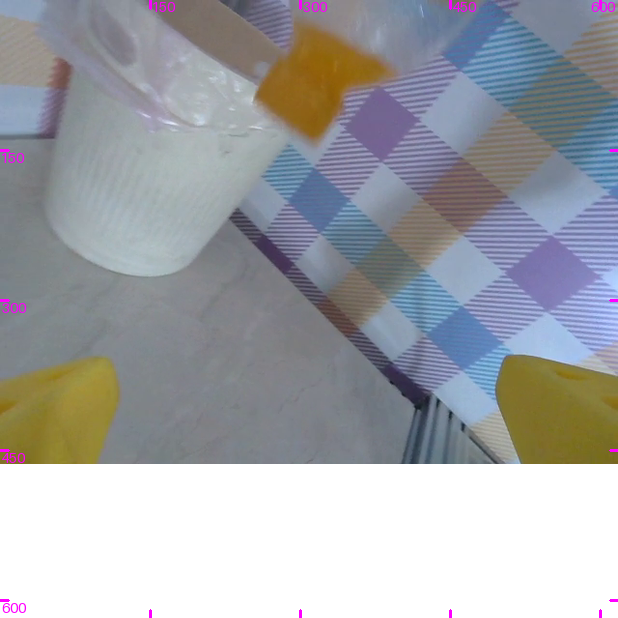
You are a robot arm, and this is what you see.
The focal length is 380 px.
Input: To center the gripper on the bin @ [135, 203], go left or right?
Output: left
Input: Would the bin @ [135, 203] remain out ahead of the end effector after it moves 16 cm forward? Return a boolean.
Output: true
